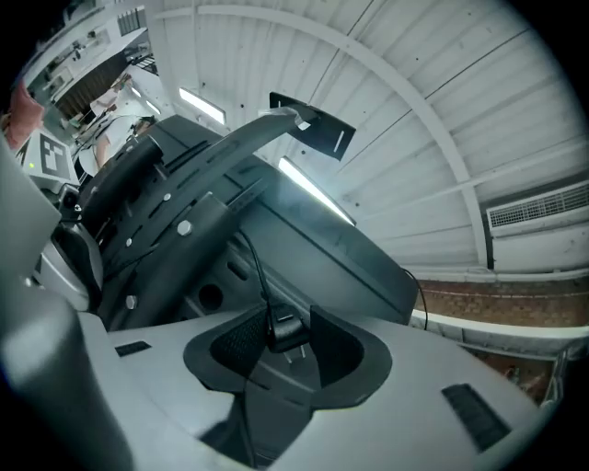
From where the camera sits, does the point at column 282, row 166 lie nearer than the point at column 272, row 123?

no

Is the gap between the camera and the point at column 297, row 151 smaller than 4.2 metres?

yes

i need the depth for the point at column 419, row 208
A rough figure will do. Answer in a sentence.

From the lens, the point at column 419, row 208 is about 1.2 metres away.

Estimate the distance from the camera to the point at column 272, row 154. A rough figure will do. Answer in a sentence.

From the look of it, the point at column 272, row 154 is 2.1 metres from the camera.

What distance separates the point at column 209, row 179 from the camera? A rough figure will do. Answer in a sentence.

The estimated depth of the point at column 209, row 179 from the camera is 0.2 metres.

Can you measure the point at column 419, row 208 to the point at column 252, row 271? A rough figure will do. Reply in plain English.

Straight-line distance, the point at column 419, row 208 to the point at column 252, row 271: 1.8 metres.

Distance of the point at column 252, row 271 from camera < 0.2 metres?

yes

